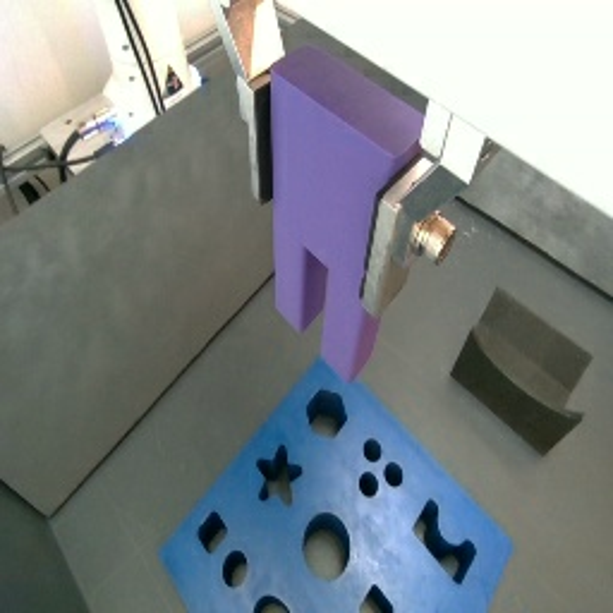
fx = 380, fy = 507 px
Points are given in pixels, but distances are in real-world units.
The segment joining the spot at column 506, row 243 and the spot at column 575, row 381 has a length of 188 mm.
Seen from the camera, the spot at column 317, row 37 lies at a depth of 568 mm.
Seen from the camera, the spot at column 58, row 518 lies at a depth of 398 mm.
